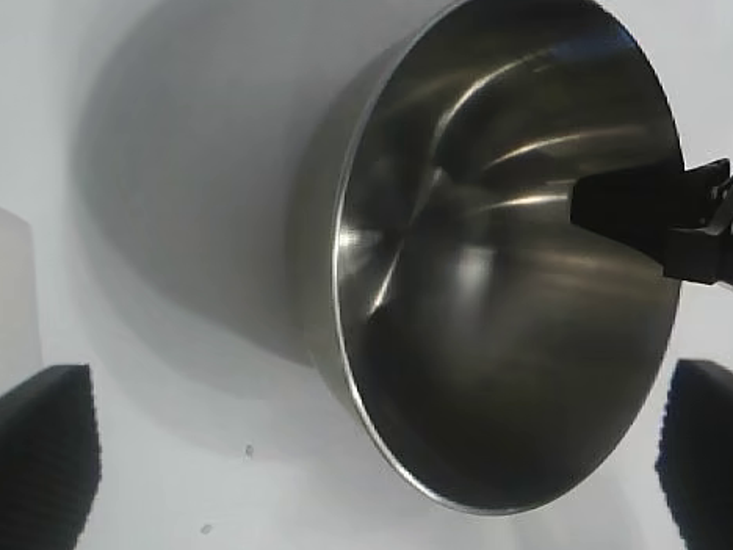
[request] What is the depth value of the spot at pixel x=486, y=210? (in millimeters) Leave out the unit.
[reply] 406
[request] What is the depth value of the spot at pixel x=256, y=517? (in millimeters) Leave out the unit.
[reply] 392
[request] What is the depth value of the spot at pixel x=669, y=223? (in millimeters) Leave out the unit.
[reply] 342
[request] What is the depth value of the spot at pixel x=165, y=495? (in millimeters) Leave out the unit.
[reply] 363
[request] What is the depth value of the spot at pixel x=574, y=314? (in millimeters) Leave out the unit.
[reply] 393
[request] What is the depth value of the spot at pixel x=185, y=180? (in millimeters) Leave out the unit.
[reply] 349
